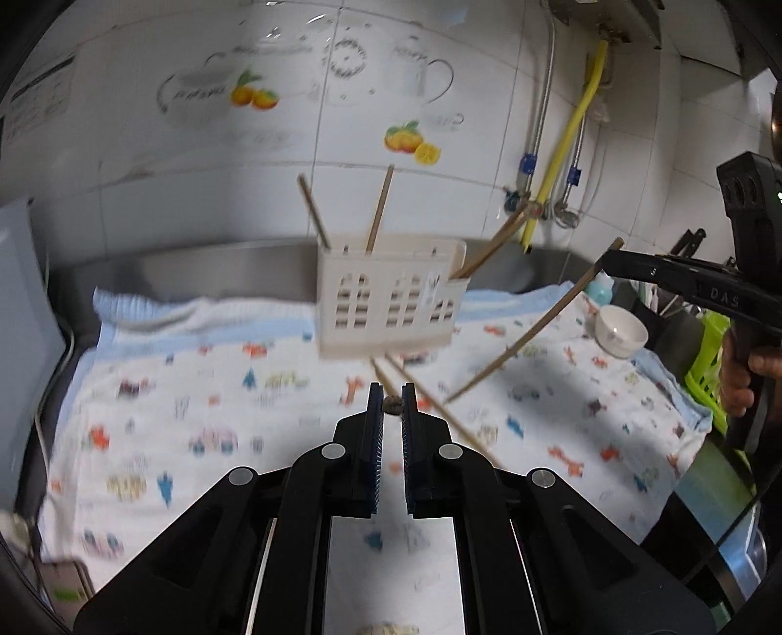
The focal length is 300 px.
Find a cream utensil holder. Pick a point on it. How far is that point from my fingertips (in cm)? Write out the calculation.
Where the fingertips would meet: pixel (393, 394), depth ≈ 13.1 cm
Cream utensil holder: pixel (391, 298), depth ≈ 35.3 cm
Forward = object depth - fingertip depth = 35.3 - 13.1 = 22.2 cm
Right of the fingertips ≈ -0.2 cm
Down from the fingertips ≈ -5.5 cm
Distance = √(forward² + right² + down²) = √(22.2² + (-0.2)² + (-5.5)²) = 22.9 cm
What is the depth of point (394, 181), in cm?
43.3
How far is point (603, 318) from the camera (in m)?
0.518
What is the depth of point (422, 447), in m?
0.083
